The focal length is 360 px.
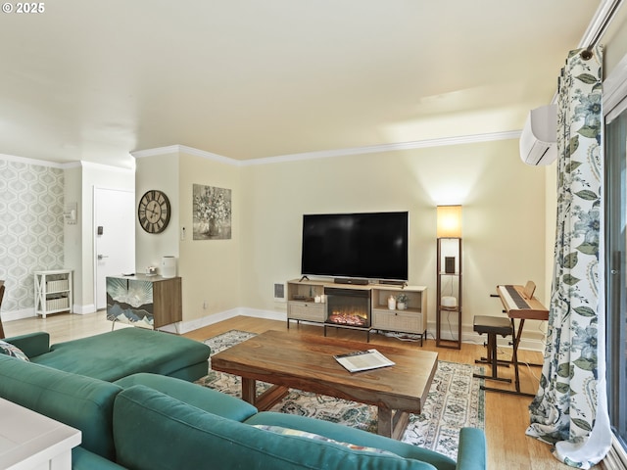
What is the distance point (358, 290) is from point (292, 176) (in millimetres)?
1997

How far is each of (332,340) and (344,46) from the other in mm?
2102

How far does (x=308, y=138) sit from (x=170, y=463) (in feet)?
12.7

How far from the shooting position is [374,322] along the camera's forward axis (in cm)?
433

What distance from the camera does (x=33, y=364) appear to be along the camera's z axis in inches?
53.1

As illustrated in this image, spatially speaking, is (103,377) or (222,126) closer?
(103,377)

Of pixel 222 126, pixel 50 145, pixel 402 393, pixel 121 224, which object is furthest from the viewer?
pixel 121 224

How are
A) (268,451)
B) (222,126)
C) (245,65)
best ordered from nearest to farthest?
(268,451) < (245,65) < (222,126)

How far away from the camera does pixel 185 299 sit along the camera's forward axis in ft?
15.5

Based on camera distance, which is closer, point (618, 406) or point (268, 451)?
point (268, 451)

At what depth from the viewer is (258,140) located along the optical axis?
174 inches

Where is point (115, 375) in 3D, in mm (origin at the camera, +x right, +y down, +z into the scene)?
(-1236, 876, 2234)

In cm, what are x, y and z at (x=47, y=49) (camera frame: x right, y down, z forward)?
(-167, -117, 225)

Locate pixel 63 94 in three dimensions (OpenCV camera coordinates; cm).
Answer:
(-207, -116, 297)

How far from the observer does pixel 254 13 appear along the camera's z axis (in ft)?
6.24

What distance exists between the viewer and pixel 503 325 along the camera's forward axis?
310cm

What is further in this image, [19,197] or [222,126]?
[19,197]

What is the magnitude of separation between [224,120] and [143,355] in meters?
2.33

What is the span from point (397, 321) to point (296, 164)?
2621 mm

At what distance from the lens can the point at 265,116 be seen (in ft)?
11.5

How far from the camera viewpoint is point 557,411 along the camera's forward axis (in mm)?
2162

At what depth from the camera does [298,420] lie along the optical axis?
5.23ft

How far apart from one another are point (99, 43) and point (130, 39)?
215mm
